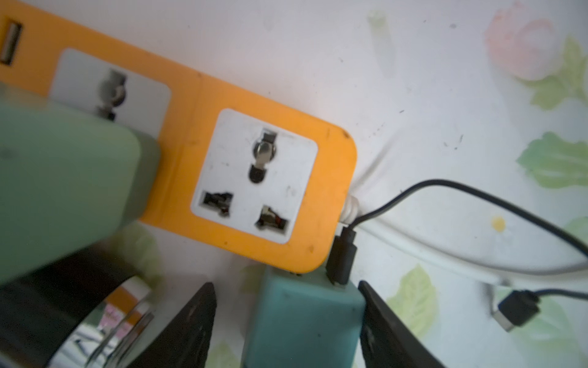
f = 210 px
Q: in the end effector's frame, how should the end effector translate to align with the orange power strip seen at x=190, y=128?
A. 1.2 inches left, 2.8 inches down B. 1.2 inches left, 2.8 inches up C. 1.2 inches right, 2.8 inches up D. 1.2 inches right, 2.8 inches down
B.
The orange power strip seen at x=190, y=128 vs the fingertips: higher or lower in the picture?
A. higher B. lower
A.
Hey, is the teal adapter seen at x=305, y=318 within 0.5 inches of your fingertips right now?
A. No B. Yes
A.
